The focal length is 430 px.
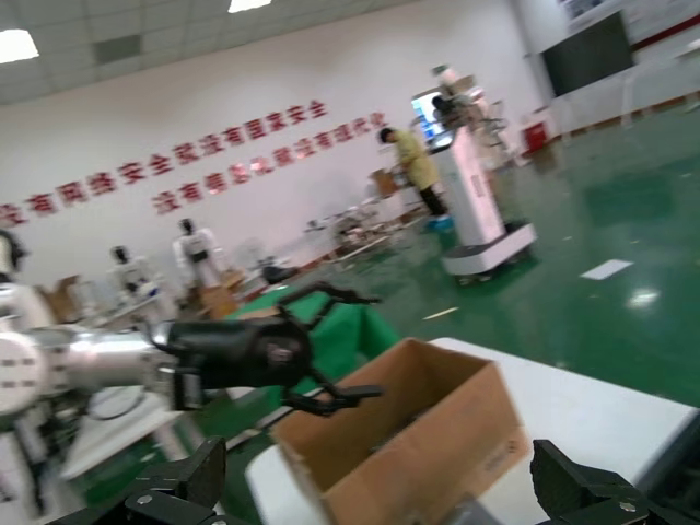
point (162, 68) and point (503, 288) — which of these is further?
point (162, 68)

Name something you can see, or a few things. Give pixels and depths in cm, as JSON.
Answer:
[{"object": "box", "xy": [405, 439], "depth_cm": 56.6}]

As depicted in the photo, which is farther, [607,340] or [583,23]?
[583,23]

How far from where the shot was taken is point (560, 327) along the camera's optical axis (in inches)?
92.01

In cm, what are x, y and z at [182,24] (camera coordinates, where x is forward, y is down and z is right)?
(489.3, -277.7, -196.3)

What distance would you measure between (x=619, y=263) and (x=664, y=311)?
0.732 meters

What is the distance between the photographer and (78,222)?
5189 millimetres

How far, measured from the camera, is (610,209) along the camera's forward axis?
12.203 ft

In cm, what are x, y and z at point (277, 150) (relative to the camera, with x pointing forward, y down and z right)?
(608.1, -163.1, -106.5)

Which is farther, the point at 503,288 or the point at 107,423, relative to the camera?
the point at 503,288

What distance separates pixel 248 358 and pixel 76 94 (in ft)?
20.349

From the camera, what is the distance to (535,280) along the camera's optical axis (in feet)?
9.938

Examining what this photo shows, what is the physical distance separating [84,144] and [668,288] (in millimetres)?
6012

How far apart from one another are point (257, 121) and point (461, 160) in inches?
143.08

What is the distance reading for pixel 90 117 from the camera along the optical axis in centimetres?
525.0

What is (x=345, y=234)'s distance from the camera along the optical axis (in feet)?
20.592

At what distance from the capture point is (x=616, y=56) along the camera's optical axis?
234.75 inches

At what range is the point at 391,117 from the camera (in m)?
6.697
